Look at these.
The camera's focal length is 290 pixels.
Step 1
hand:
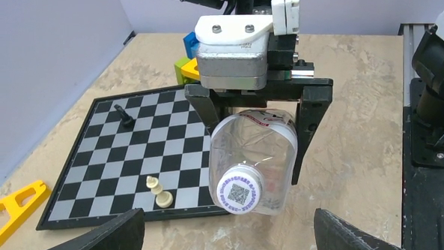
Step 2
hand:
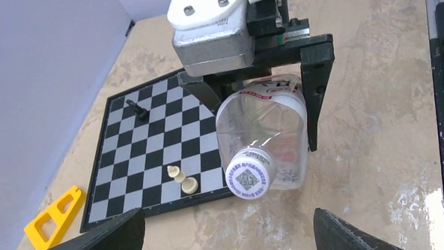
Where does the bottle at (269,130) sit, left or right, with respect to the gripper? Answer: right
